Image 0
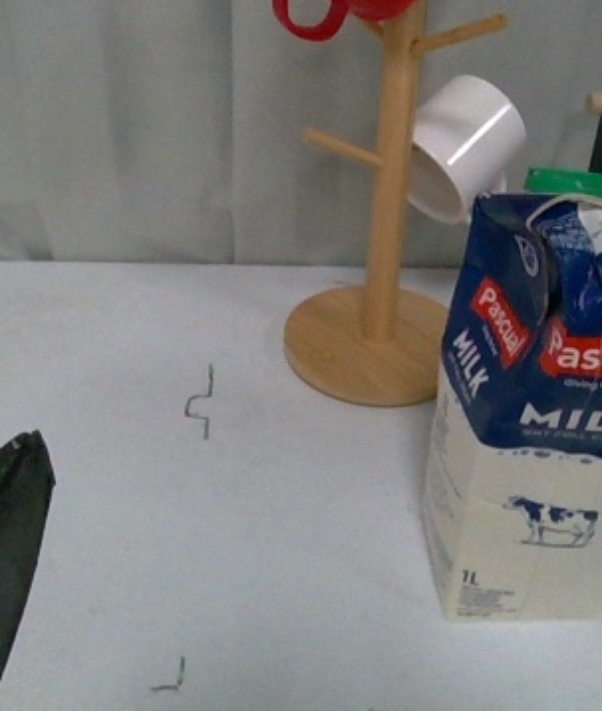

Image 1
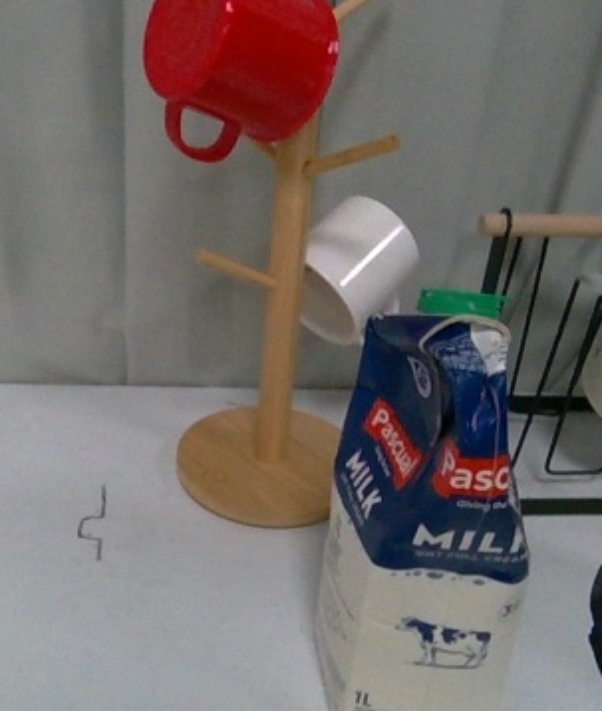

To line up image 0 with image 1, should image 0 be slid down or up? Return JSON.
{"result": "down"}
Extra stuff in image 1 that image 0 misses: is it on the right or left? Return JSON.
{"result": "right"}
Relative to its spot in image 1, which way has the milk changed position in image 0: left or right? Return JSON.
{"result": "right"}
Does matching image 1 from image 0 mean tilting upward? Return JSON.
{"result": "yes"}
